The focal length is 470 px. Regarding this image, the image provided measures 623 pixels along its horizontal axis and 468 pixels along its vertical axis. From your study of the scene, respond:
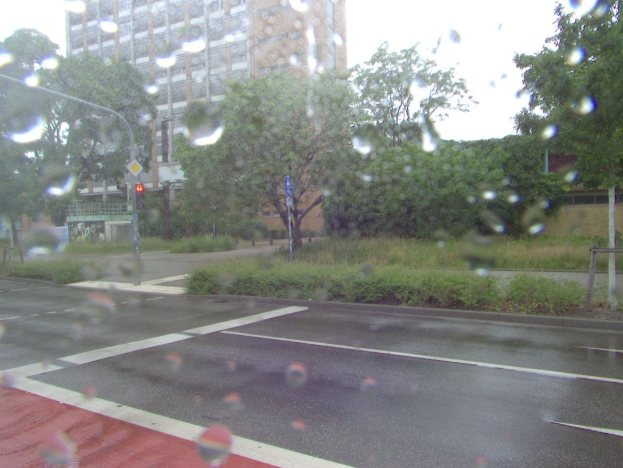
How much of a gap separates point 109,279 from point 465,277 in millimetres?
12481

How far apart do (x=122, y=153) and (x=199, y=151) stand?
111 feet

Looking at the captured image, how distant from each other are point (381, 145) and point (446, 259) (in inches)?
224

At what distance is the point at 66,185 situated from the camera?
41652 millimetres

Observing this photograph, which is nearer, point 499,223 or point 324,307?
point 324,307

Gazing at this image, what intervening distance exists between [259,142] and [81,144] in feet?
105

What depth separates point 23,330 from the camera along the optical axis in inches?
309

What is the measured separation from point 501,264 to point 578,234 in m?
13.2

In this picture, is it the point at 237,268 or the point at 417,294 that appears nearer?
the point at 417,294

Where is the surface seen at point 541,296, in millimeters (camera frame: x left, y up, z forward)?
(-4182, -1096, 8458)

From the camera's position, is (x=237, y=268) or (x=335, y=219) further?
(x=335, y=219)

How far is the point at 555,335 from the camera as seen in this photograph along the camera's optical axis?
7728 mm

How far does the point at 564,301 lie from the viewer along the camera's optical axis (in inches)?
323

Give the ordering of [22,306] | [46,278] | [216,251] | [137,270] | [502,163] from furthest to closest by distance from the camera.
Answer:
[216,251] > [502,163] > [137,270] > [46,278] > [22,306]

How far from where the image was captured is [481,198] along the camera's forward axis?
72.7ft

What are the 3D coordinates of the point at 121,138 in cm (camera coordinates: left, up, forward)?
(1822, 877, 4495)

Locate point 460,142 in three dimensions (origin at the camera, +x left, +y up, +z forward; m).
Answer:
(-8.69, 5.14, 27.30)

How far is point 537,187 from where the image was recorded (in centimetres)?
2524

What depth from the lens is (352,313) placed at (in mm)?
9565

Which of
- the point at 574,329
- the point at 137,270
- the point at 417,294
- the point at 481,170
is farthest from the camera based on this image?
the point at 481,170

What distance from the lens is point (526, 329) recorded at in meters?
7.95

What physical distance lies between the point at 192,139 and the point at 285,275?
990 centimetres

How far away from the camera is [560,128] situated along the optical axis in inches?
322
